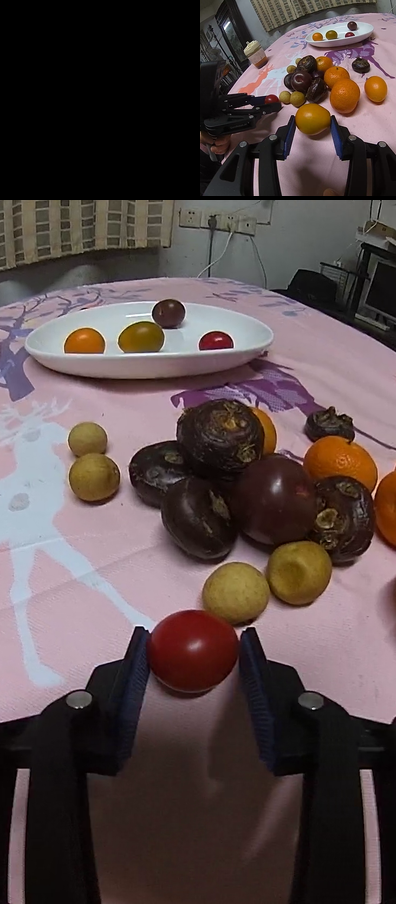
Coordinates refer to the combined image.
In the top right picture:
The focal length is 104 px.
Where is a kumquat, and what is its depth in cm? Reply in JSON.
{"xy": [313, 119], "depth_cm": 10.4}
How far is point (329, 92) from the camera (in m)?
0.177
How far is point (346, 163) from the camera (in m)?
0.091
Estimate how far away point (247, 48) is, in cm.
35.6
